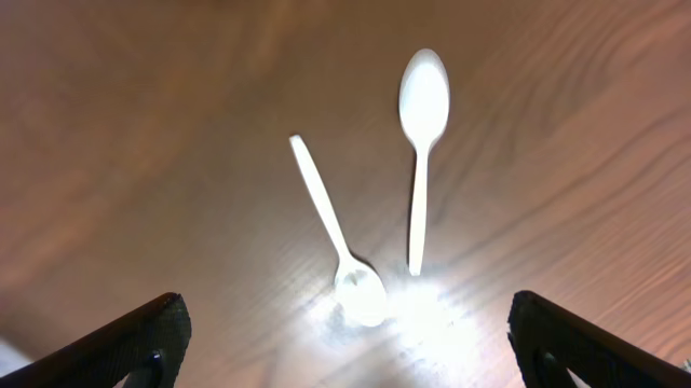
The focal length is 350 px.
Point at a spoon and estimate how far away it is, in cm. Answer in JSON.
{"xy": [423, 97], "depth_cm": 25.9}
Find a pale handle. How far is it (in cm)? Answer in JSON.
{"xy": [308, 168], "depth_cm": 26.8}
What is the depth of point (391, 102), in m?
0.261
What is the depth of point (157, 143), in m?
0.258
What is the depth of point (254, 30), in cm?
24.5
